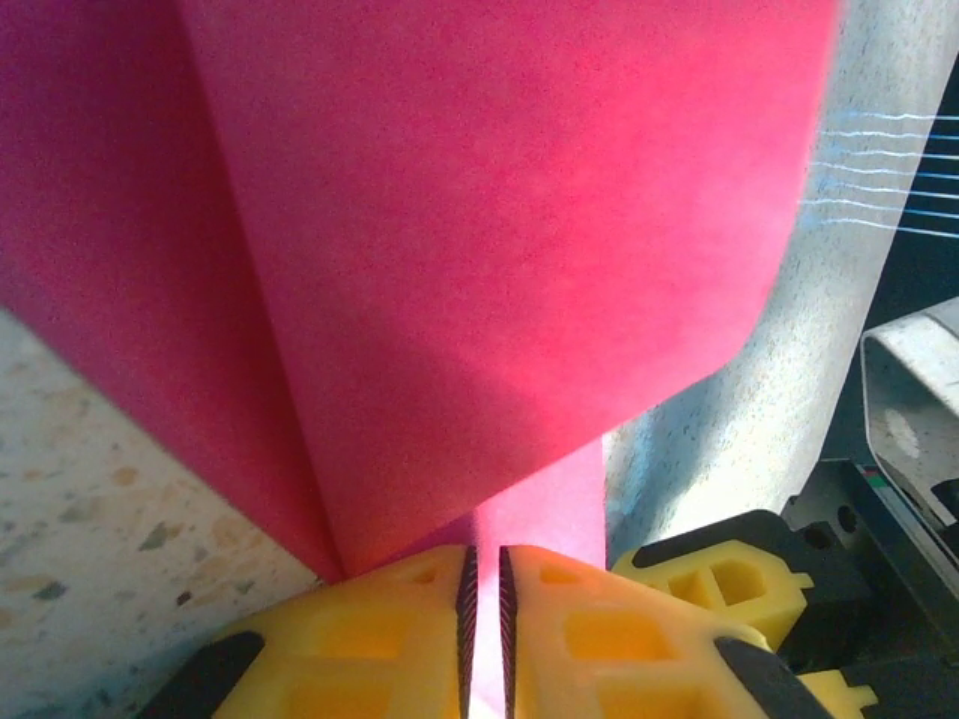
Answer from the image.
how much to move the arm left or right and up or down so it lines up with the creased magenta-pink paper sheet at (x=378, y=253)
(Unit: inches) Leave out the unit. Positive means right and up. -0.5, 2.1
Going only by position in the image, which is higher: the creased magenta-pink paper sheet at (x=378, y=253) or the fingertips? the creased magenta-pink paper sheet at (x=378, y=253)
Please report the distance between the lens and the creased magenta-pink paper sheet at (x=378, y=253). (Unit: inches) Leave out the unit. 2.5
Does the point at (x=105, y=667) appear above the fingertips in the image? no
